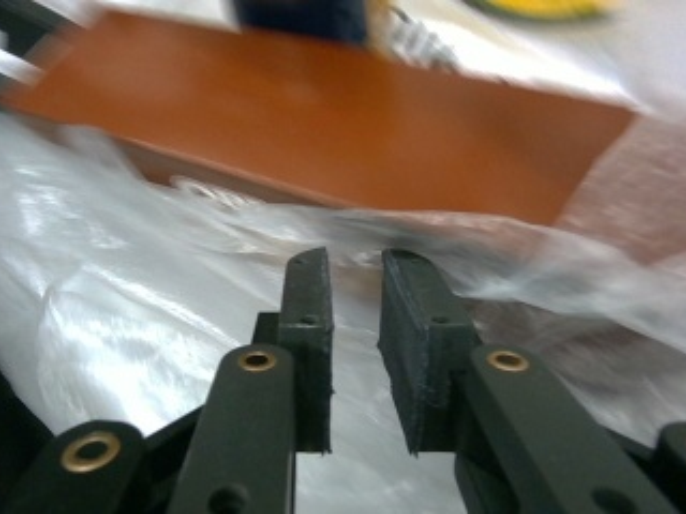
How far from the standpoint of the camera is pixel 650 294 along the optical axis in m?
0.091

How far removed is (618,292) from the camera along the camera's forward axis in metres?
0.090

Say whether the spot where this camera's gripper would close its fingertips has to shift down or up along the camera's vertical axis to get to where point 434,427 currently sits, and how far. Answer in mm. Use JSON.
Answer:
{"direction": "down", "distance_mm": 22}

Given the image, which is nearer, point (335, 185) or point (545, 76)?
point (335, 185)

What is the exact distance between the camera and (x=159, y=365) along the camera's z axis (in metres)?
0.144

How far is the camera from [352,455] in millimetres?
129

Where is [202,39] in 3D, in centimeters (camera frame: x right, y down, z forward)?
(-4.2, -6.4, 13.5)

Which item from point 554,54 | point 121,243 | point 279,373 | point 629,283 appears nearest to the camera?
point 279,373

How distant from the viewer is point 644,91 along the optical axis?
0.557 ft

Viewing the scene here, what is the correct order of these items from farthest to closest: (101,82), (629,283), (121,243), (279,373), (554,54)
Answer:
(554,54) → (121,243) → (101,82) → (629,283) → (279,373)

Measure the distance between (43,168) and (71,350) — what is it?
72 mm

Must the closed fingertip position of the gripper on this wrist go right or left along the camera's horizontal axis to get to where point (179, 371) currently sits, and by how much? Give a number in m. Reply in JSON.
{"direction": "left", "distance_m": 0.053}

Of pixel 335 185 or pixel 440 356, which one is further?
pixel 335 185

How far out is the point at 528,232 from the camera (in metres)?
0.088

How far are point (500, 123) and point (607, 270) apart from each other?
0.037m

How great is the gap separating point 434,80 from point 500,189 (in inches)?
1.42

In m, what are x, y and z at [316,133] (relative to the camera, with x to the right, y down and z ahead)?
(-0.006, -0.028, 0.106)

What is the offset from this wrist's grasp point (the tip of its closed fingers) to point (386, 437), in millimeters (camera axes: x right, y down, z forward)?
(10, 43, 15)

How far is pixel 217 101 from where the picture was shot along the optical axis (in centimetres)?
11.7

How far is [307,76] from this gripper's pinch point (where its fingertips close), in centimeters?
5.5

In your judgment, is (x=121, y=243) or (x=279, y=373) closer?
(x=279, y=373)

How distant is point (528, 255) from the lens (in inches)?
3.55

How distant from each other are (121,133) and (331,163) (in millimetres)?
55

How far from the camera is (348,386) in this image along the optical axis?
0.133 m

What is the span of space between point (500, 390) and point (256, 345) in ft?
0.119

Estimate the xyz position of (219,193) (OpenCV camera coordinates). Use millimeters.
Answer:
(-33, -17, 122)

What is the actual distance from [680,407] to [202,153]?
0.385ft
